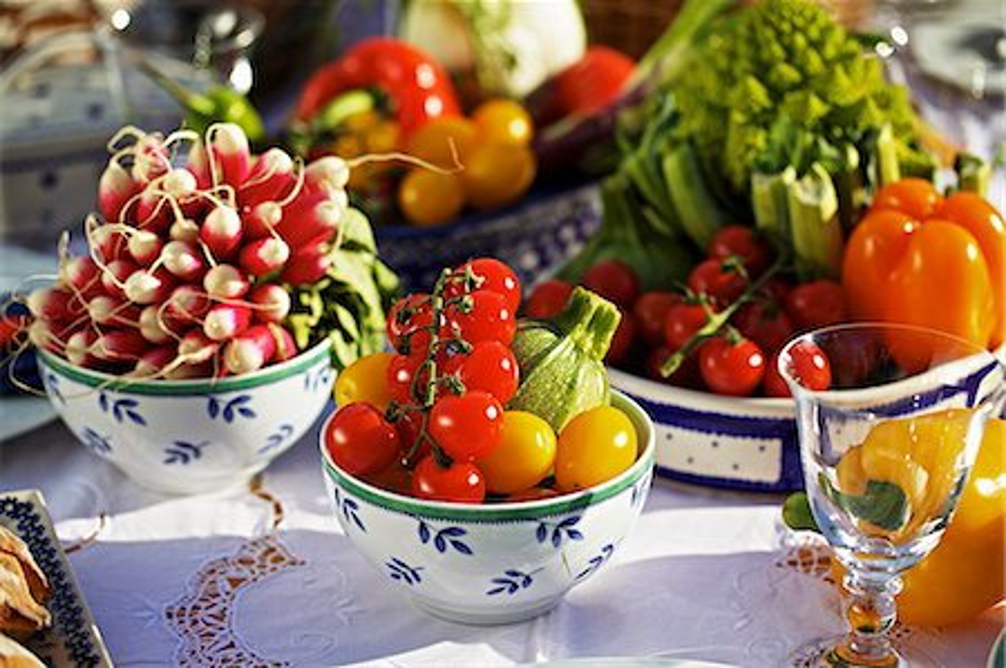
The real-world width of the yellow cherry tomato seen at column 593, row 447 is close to 2.9 centimeters.
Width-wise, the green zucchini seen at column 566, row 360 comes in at 5.7 centimeters.
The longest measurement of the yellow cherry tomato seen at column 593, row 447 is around 4.1 centimeters.
